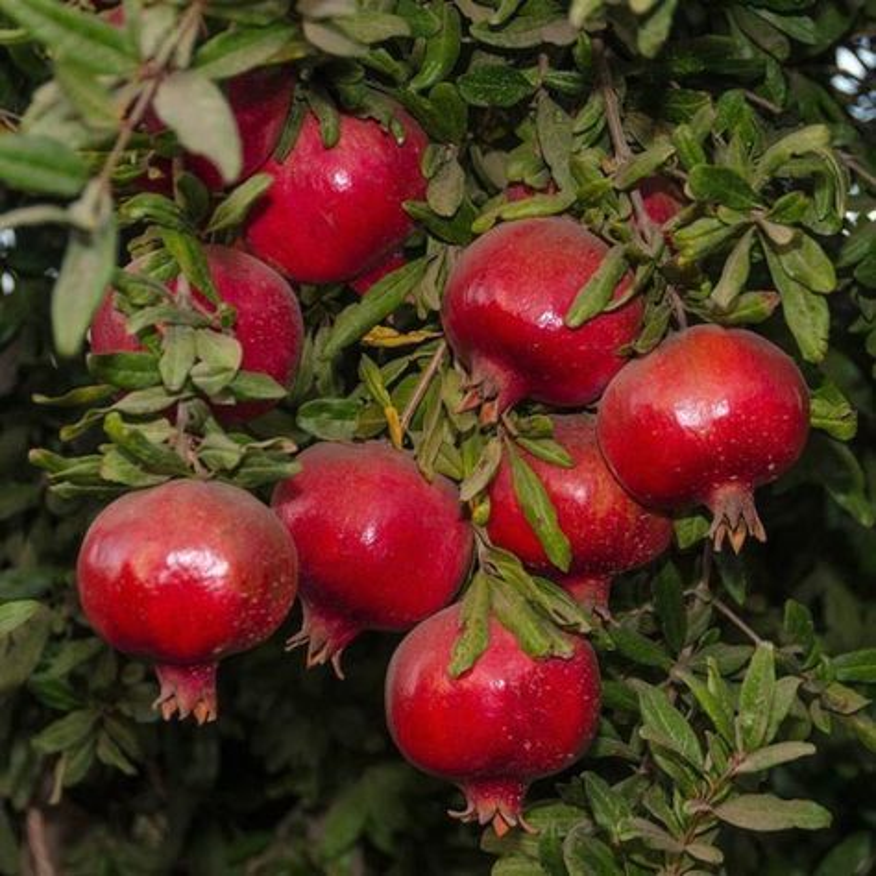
[request] Need the green leaf at column 84, row 279's length.
[reply] 5.5 cm
[request] Does the width of the ripe pomegranate at column 187, row 583 exceed 6 cm? (yes/no)
[reply] yes
[request] will need to grip the twig at column 422, row 385, how wide is it
[reply] 0.5 cm
[request] Tell me how wide the pomegranate calyx at column 494, row 806 is.
[reply] 3.2 cm
[request] From the ripe pomegranate at column 187, row 583, how far is the pomegranate calyx at column 494, row 806?
[reply] 20.6 cm
